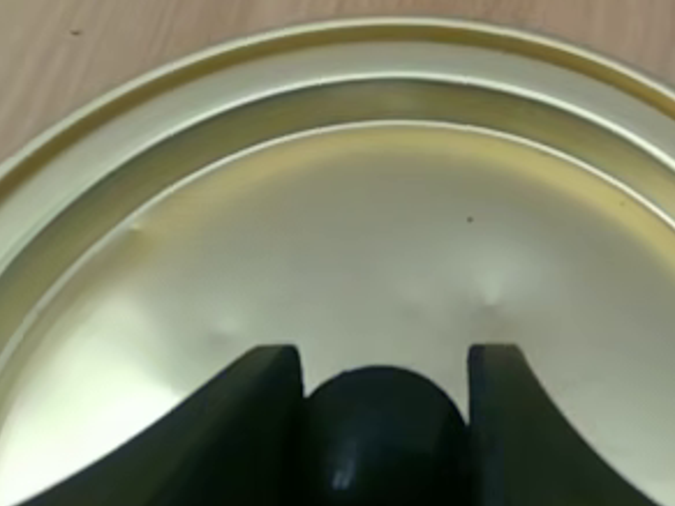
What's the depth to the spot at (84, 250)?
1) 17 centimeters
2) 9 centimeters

1)

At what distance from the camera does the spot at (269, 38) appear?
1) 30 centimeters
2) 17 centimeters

2)

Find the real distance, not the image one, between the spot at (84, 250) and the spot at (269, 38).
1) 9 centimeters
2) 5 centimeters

2)

